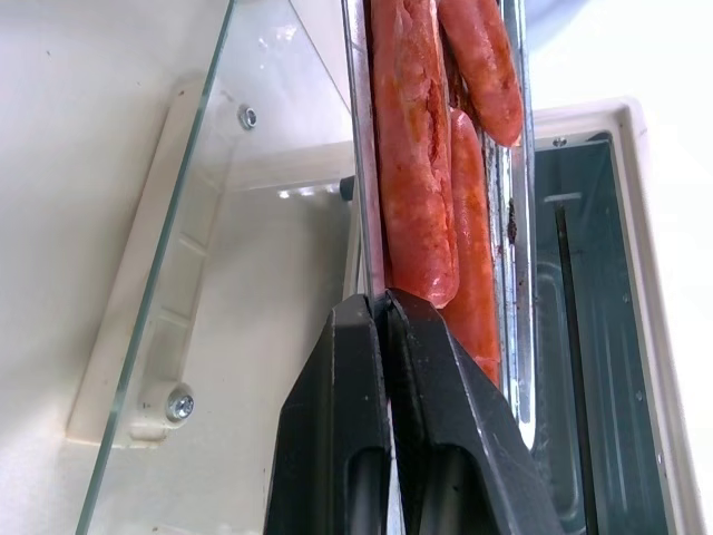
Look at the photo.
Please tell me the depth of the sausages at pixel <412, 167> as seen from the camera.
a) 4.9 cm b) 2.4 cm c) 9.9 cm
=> c
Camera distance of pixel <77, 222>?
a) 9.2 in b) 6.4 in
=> b
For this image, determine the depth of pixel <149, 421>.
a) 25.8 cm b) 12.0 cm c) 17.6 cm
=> c
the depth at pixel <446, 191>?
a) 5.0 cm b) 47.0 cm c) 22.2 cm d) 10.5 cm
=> d
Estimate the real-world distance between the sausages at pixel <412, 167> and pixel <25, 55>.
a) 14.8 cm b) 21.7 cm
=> a
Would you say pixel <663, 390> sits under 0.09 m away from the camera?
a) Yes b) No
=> b
